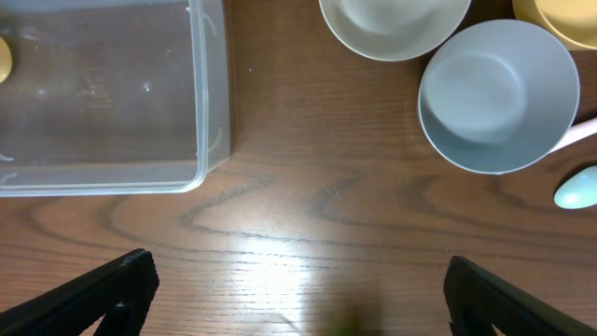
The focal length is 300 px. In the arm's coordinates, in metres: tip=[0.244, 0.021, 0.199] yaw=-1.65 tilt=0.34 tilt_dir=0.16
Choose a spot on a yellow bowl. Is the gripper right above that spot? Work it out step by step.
Yellow bowl: at (566, 17)
Where the gripper would land: (315, 181)
Error right in the image ≈ 0.220 m
Error up in the image ≈ 0.150 m
Image right, in the arm's axes = (cos(yaw), sin(yaw)) = (cos(-1.65), sin(-1.65)) = (-0.079, -0.997)
Image up, in the arm's axes = (-sin(yaw), cos(yaw)) = (0.997, -0.079)
Move = error right × image right + error up × image up = 0.220 × (-0.079, -0.997) + 0.150 × (0.997, -0.079) = (0.132, -0.231) m
Goal = tip + move = (0.244, 0.021) + (0.132, -0.231) = (0.376, -0.210) m
Length of the move = √(0.132² + (-0.231)²) = 0.266 m
Lined up (within 0.02 m)? 0.266 ≥ 0.02, so no
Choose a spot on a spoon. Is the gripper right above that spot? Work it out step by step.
Spoon: at (575, 196)
Where the gripper would land: (315, 181)
Error right in the image ≈ 0.239 m
Error up in the image ≈ -0.009 m
Image right, in the arm's axes = (cos(yaw), sin(yaw)) = (cos(-1.65), sin(-1.65)) = (-0.079, -0.997)
Image up, in the arm's axes = (-sin(yaw), cos(yaw)) = (0.997, -0.079)
Move = error right × image right + error up × image up = 0.239 × (-0.079, -0.997) + (-0.009) × (0.997, -0.079) = (-0.028, -0.238) m
Goal = tip + move = (0.244, 0.021) + (-0.028, -0.238) = (0.216, -0.217) m
Length of the move = √((-0.028)² + (-0.238)²) = 0.240 m
Lined up (within 0.02 m)? 0.240 ≥ 0.02, so no
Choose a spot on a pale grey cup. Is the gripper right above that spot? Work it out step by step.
Pale grey cup: at (500, 89)
Where the gripper would land: (315, 181)
Error right in the image ≈ 0.171 m
Error up in the image ≈ 0.089 m
Image right, in the arm's axes = (cos(yaw), sin(yaw)) = (cos(-1.65), sin(-1.65)) = (-0.079, -0.997)
Image up, in the arm's axes = (-sin(yaw), cos(yaw)) = (0.997, -0.079)
Move = error right × image right + error up × image up = 0.171 × (-0.079, -0.997) + 0.089 × (0.997, -0.079) = (0.075, -0.178) m
Goal = tip + move = (0.244, 0.021) + (0.075, -0.178) = (0.319, -0.157) m
Length of the move = √(0.075² + (-0.178)²) = 0.193 m
Lined up (within 0.02 m)? 0.193 ≥ 0.02, so no
